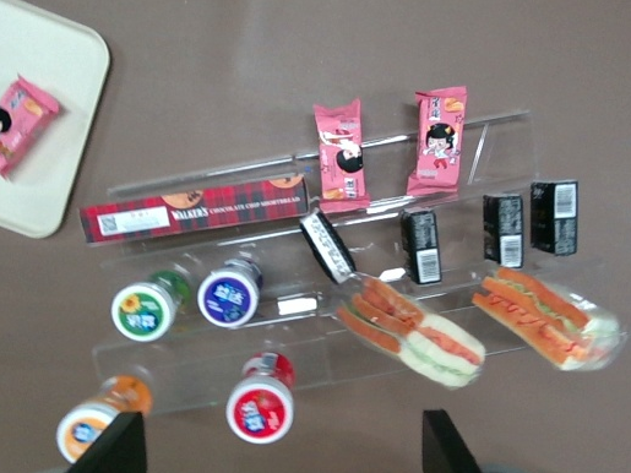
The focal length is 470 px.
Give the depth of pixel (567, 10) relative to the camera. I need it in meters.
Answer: 0.573 meters
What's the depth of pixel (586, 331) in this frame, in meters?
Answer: 0.352 meters
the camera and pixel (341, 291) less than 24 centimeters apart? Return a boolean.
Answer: False
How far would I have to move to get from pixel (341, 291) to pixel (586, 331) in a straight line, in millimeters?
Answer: 215 millimeters
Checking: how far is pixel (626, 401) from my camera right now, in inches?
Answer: 24.7 inches
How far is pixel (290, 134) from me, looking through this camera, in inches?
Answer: 23.1 inches
